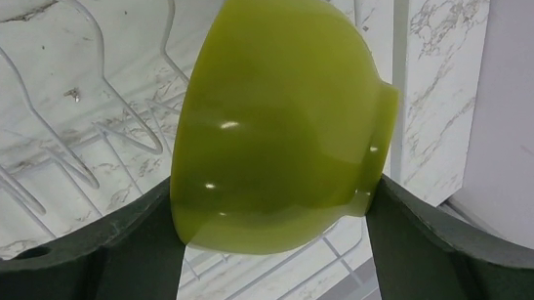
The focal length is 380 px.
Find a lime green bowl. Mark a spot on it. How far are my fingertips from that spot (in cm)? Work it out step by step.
Where the fingertips would meet: pixel (277, 178), depth: about 14.9 cm
Lime green bowl: pixel (289, 114), depth: about 10.8 cm
Forward = object depth - fingertip depth = 10.8 - 14.9 = -4.1 cm
Right of the fingertips: about 0.4 cm
Down from the fingertips: about -2.4 cm
Distance = sqrt(forward^2 + right^2 + down^2) = sqrt((-4.1)^2 + 0.4^2 + (-2.4)^2) = 4.8 cm
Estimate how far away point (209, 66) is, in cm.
10.5
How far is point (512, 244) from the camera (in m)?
0.079
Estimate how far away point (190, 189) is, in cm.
10.9
